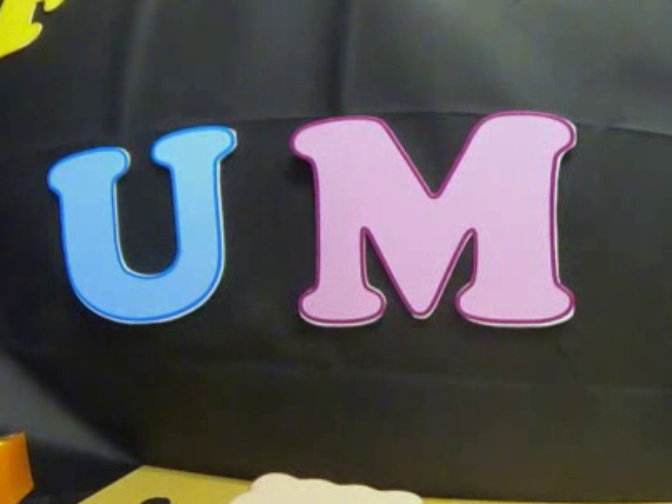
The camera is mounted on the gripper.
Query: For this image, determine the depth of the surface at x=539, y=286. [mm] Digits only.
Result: 625
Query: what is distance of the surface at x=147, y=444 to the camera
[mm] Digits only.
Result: 822
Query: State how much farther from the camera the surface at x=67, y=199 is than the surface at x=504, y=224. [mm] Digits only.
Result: 143
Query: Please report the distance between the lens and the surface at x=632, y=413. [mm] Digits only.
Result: 603
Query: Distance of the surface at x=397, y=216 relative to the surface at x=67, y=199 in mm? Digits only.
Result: 514
